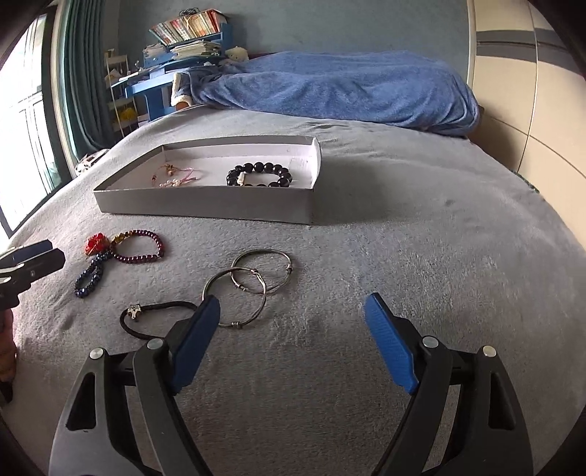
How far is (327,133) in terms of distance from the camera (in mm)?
494

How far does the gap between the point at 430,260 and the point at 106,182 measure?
0.410 meters

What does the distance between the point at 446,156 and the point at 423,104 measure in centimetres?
35.2

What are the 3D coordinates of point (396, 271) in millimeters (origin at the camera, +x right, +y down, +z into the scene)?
(86, 25, 166)

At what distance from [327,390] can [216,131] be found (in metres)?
0.604

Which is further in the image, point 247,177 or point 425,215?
point 247,177

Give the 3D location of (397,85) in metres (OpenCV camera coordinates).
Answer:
(0.434, -0.623, 0.676)

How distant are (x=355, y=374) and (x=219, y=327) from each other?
0.087 m

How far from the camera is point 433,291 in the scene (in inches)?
5.81

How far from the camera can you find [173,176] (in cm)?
31.2

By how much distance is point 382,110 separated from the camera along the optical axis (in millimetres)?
711

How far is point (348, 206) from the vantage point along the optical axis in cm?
23.9

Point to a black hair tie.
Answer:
(154,315)

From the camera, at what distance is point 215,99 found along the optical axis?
32.29 inches

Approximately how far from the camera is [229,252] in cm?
18.3

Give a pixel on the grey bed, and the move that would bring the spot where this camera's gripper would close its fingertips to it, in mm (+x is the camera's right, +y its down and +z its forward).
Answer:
(421, 256), offset (116, -22, 48)

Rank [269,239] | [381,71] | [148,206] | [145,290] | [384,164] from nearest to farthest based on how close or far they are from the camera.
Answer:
[145,290]
[269,239]
[148,206]
[384,164]
[381,71]

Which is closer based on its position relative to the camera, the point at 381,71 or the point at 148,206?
the point at 148,206

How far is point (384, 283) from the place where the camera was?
0.515ft
